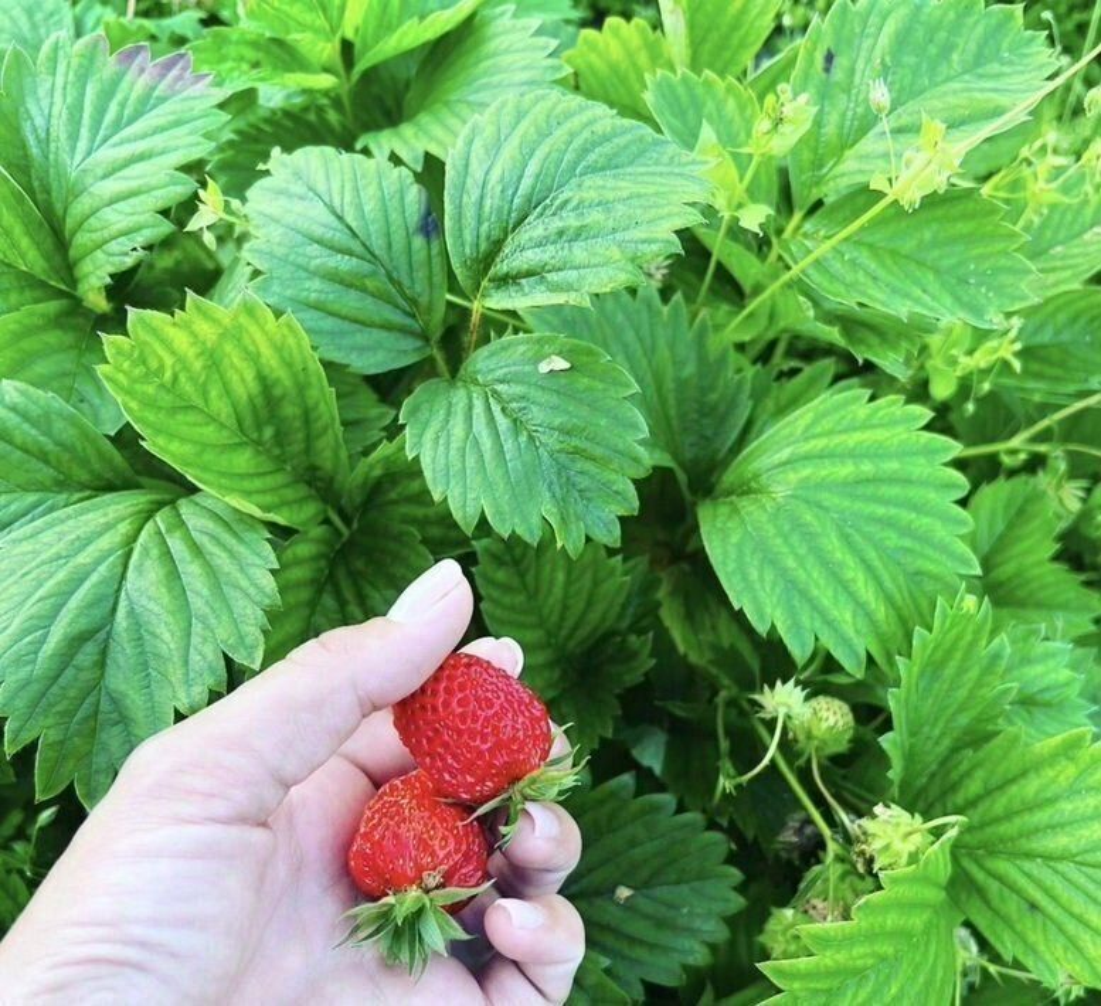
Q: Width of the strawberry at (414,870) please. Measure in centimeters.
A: 2.3
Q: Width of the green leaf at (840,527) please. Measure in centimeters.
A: 5.3
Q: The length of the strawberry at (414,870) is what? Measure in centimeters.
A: 3.3
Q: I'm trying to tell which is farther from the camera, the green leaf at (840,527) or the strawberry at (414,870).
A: green leaf
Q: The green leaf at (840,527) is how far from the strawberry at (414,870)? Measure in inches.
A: 4.3
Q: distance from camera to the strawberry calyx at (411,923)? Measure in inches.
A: 10.5
